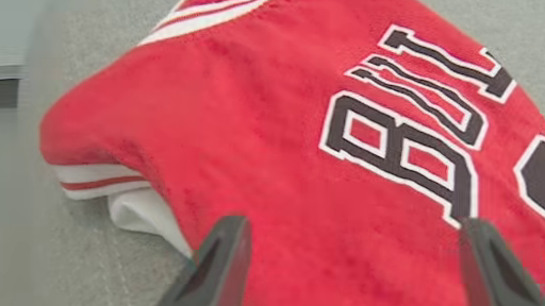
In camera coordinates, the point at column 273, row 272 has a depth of 157 mm.
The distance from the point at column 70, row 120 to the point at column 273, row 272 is 113 mm.
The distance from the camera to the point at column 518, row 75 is 330 mm.
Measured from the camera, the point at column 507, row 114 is 200 mm away.
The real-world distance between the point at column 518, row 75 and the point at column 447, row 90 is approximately 157 mm.
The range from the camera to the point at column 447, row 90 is 205 mm.
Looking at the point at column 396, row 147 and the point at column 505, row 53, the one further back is the point at column 505, row 53.
